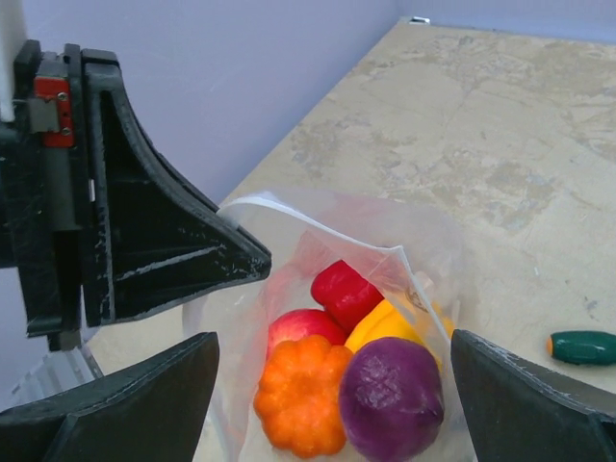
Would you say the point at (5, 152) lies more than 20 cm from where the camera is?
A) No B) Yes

A)

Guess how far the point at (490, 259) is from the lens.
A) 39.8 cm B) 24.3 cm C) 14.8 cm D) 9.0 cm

A)

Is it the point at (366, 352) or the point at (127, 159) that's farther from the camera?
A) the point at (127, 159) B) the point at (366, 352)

B)

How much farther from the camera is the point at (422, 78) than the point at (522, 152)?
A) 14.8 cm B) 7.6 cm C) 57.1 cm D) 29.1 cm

A)

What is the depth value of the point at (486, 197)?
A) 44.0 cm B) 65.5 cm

A)

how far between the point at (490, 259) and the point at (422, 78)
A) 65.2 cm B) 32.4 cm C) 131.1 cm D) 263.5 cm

B)

